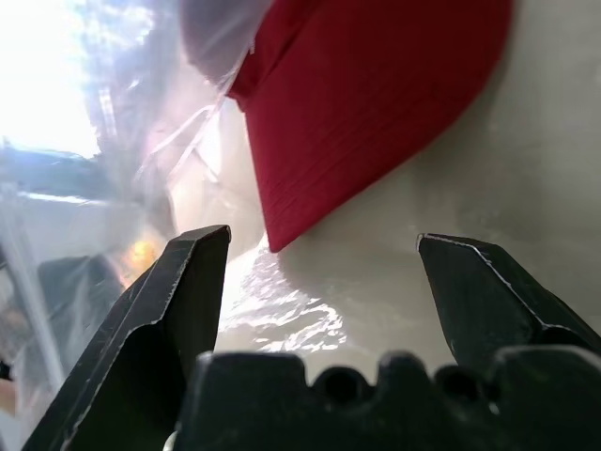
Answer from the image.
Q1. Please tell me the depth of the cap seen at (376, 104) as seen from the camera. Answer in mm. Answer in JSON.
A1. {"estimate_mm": 111}

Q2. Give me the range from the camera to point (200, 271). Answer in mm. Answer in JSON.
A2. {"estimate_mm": 75}

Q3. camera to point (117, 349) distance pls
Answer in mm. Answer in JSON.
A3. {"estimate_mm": 55}

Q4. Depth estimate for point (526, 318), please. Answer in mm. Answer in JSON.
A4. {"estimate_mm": 62}

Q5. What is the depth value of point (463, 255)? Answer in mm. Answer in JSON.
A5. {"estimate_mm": 80}

